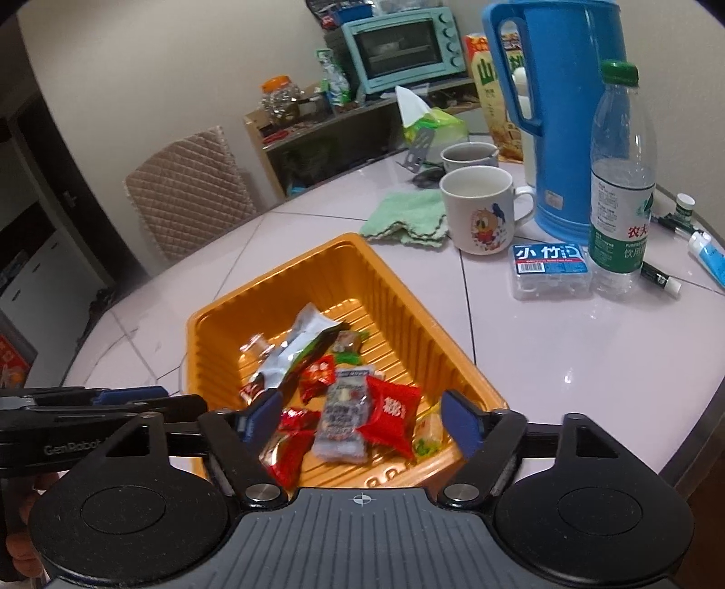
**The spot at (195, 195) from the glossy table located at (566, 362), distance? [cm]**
Roughly 124.5 cm.

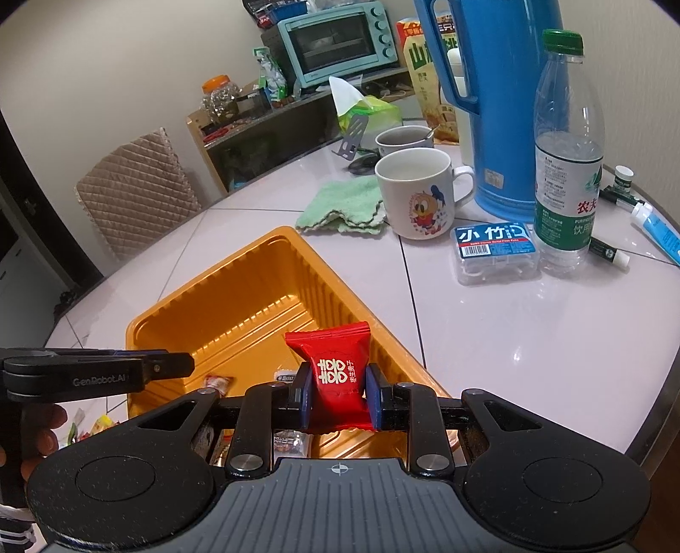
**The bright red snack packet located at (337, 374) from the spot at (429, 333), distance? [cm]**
Roughly 16.2 cm.

